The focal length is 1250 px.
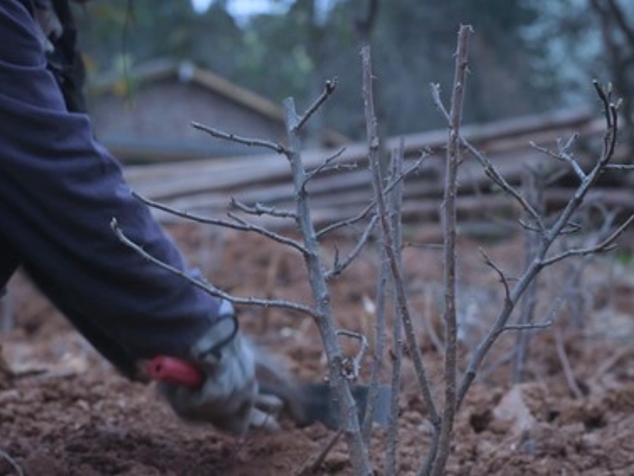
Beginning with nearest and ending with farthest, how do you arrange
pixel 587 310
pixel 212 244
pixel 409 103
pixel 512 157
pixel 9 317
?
1. pixel 587 310
2. pixel 9 317
3. pixel 212 244
4. pixel 512 157
5. pixel 409 103

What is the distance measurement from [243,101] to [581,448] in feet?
38.5

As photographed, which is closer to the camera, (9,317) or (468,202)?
(9,317)

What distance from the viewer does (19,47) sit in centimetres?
190

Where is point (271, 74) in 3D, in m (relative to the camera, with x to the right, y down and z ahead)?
(-0.49, -1.77, 13.62)

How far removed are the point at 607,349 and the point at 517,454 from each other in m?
1.57

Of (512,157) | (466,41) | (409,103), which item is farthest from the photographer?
(409,103)

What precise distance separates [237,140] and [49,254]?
0.46m

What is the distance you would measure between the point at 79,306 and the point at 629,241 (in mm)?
4719

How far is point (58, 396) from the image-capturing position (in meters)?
2.80

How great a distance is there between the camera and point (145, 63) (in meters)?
15.1

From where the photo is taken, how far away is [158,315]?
1999 mm

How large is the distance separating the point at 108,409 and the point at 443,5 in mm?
7948

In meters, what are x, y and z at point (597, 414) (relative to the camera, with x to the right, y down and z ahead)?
(0.59, 0.37, 2.65)

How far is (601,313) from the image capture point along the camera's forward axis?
4.70m

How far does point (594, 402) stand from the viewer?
9.00ft

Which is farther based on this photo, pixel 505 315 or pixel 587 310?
pixel 587 310

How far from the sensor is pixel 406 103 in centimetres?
1030

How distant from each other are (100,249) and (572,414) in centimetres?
116

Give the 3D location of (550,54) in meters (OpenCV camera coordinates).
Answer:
(1.92, -1.51, 10.32)

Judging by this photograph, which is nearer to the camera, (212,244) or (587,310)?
(587,310)

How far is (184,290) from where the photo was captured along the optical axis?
204 cm

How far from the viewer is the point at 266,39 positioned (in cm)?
1272
